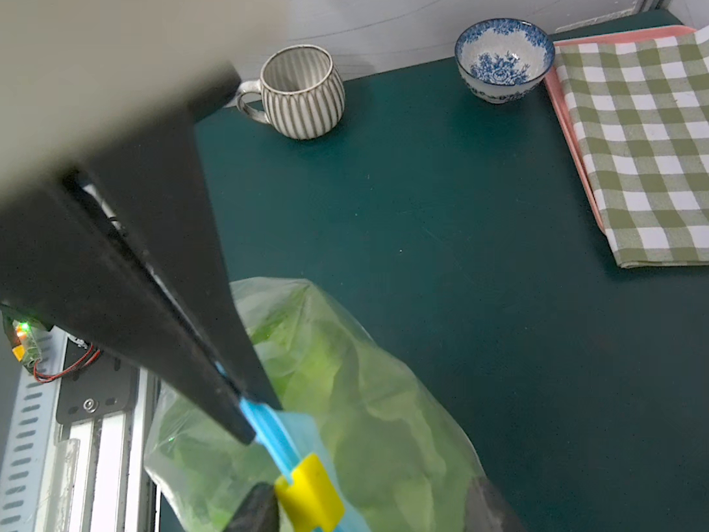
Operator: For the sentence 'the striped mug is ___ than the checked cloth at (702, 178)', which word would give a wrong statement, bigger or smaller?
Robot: bigger
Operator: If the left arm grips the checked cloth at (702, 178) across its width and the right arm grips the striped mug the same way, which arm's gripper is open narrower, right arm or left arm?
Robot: right arm
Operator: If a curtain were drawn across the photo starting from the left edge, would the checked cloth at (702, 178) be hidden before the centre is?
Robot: no
